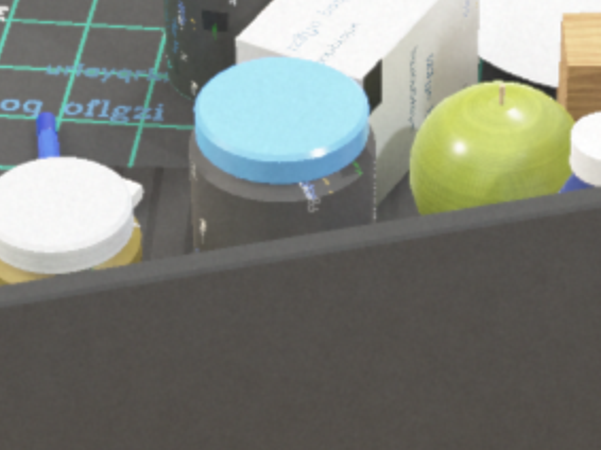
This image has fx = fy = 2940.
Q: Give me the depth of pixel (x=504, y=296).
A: 29.2 in
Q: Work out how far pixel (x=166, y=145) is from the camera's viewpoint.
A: 55.6 in
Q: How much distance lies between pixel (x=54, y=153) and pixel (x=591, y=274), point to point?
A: 26.7 in
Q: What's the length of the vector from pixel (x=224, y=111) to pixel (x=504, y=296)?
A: 18.2 in
